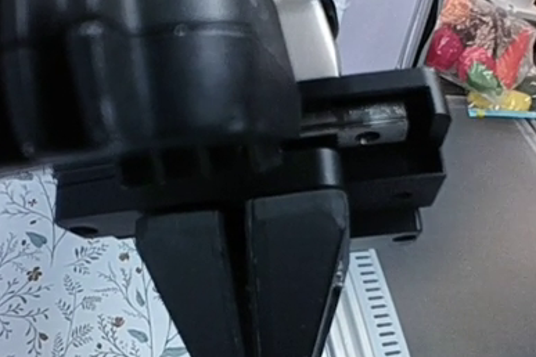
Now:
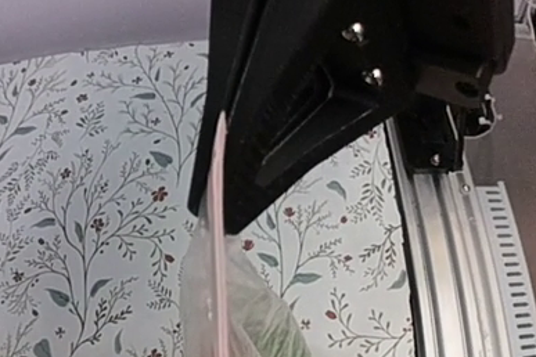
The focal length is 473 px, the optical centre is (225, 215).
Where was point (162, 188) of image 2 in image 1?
[37, 268]
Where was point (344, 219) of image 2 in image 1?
hidden
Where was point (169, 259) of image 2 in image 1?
[43, 337]
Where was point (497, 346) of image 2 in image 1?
out of view
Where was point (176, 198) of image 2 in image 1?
[50, 278]
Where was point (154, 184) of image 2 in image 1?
[29, 264]
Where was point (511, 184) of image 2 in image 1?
[381, 248]
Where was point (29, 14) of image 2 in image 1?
out of view
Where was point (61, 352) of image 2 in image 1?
out of view
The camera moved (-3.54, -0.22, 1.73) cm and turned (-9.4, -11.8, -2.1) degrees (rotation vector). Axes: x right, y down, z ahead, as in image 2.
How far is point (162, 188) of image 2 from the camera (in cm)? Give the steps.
Match in image 1: (37, 268)
Lens distortion: too large to triangulate
Estimated depth: about 51.7 cm
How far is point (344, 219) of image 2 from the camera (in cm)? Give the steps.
Match in image 1: hidden, so can't triangulate
Estimated depth: about 47.2 cm
